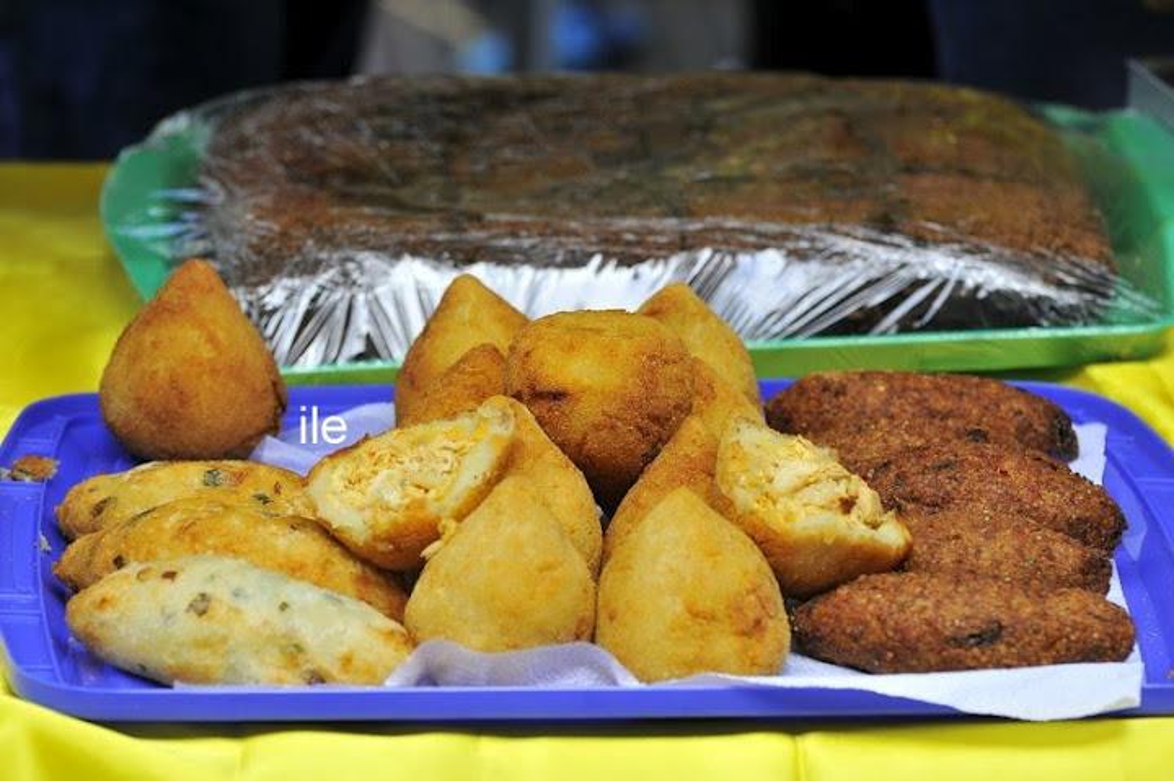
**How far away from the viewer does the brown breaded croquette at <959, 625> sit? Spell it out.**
Seventy-six centimetres

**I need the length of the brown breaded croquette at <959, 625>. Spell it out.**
Ten centimetres

